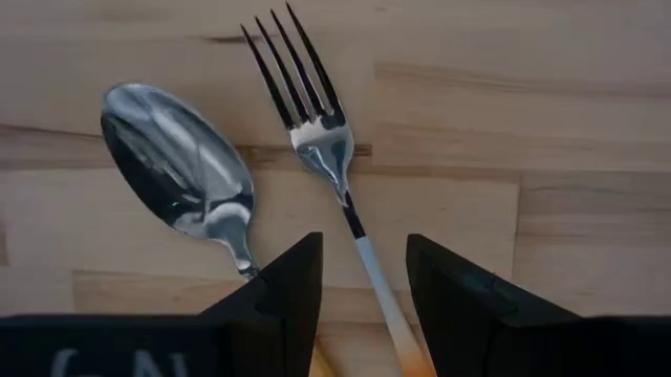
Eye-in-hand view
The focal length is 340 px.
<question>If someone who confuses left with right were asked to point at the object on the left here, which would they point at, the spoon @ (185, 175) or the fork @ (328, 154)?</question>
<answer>the fork</answer>
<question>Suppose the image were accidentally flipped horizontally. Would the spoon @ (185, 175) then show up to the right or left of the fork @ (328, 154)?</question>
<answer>right</answer>
